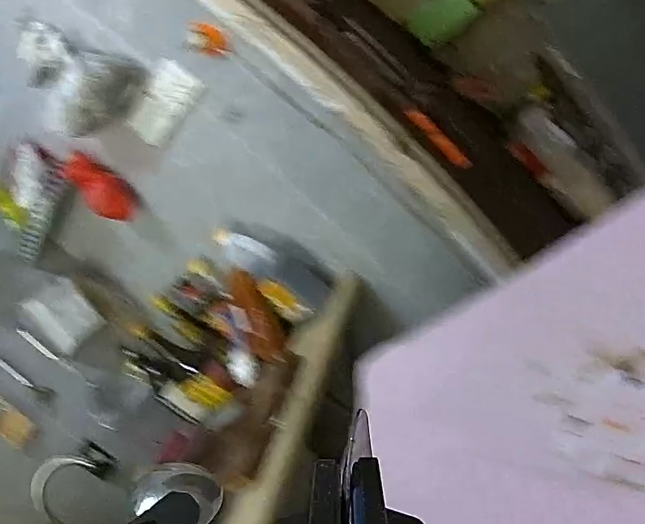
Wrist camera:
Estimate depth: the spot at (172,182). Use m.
0.977 m

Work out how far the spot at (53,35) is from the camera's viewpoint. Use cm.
77.7 cm

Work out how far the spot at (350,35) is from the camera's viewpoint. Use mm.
1475 mm

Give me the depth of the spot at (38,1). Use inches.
31.7 in

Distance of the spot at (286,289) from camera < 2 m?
yes

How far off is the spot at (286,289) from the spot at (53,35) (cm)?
67.8 cm

